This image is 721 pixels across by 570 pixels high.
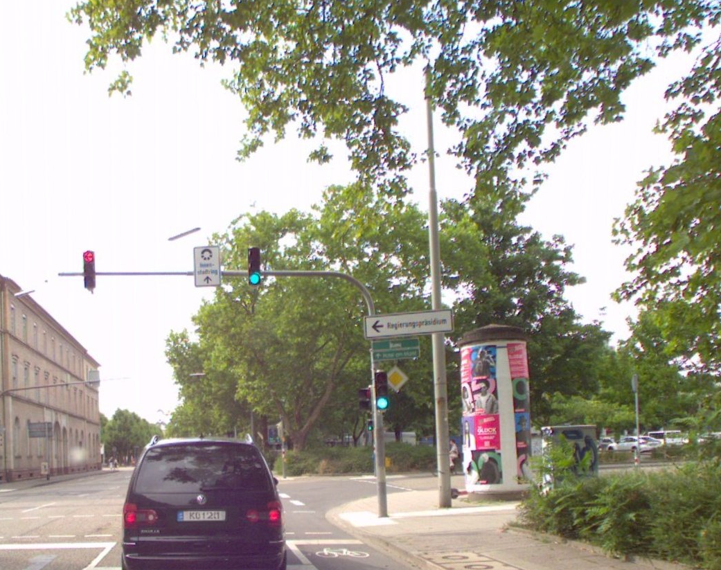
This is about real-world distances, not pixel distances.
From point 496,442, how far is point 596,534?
7.86 m

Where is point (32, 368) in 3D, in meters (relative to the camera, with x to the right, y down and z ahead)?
(-24.88, 5.58, 47.52)

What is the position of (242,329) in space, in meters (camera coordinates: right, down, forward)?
(-6.56, 2.25, 37.30)

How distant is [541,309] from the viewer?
1508 inches

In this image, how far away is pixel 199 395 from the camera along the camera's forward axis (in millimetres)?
57899

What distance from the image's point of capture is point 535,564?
8132 mm

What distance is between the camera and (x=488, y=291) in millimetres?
38708

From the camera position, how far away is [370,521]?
13.8 m

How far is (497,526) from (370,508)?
5.43 meters

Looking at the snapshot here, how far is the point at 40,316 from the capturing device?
5117 cm

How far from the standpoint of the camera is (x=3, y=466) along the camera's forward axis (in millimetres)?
38559

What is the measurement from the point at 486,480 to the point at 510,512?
2839mm

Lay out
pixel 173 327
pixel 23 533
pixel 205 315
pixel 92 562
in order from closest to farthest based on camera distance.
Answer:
pixel 92 562 → pixel 23 533 → pixel 205 315 → pixel 173 327

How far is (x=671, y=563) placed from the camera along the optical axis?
25.1 feet

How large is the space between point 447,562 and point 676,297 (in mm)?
6178

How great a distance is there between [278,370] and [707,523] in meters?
31.9

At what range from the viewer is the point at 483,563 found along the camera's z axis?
27.3 ft

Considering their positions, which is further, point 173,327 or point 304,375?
point 173,327

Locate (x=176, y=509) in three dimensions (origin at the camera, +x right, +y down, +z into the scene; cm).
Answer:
(-174, 208, 605)

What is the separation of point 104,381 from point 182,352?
2385 cm

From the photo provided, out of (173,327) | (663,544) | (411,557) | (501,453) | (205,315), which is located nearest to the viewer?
(663,544)

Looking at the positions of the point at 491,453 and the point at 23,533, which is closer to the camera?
the point at 23,533
